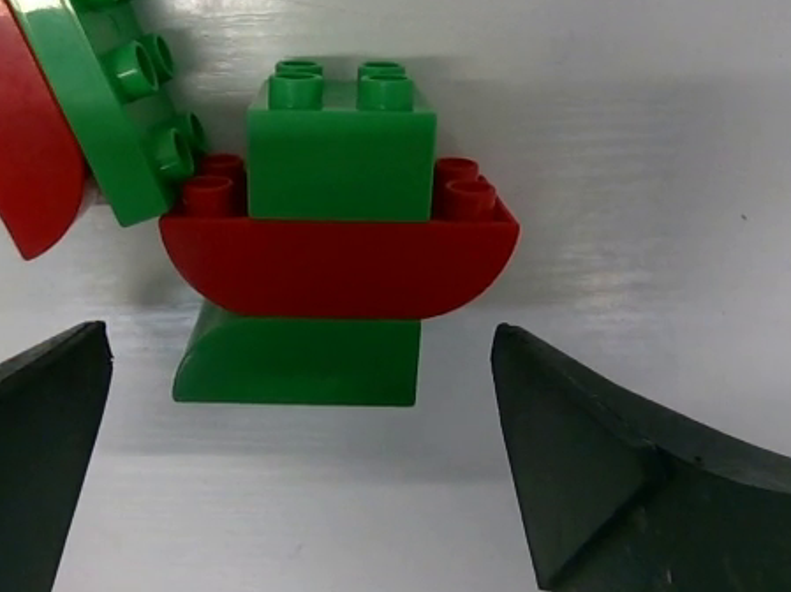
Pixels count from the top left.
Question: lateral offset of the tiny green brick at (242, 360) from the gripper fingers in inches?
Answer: Maybe 0.4 inches to the left.

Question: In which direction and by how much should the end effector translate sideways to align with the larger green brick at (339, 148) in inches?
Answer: Probably 0.3 inches to the right.

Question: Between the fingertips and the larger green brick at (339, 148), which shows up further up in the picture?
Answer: In the picture, the larger green brick at (339, 148) appears further up.

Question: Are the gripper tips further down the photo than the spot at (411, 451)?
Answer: No.

